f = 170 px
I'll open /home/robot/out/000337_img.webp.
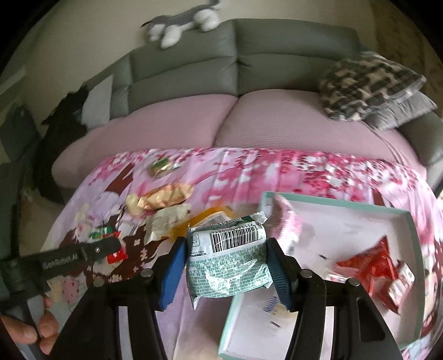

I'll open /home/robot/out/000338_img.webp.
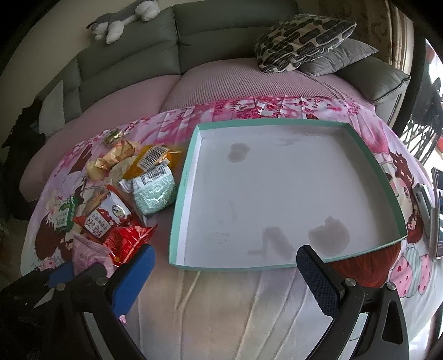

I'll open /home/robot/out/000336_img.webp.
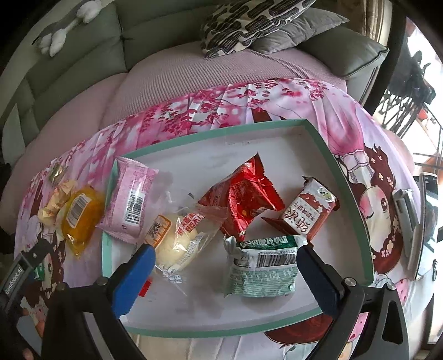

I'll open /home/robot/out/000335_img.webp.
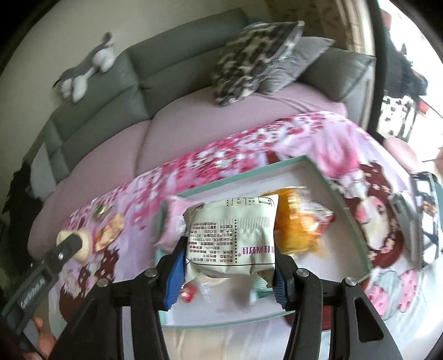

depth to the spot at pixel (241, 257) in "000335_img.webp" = 8.9 cm
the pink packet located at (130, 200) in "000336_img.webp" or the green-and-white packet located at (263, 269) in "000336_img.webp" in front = the green-and-white packet
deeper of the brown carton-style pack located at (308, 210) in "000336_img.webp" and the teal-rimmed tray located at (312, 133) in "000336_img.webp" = the teal-rimmed tray
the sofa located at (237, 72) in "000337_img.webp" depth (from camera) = 74.9 cm
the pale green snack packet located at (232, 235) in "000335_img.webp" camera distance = 9.5 cm
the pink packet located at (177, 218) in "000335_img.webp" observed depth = 26.2 cm
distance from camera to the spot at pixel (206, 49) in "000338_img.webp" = 65.7 cm
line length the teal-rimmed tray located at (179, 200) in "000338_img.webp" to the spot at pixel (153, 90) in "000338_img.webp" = 64.4 cm
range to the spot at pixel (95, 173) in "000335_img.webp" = 59.0 cm
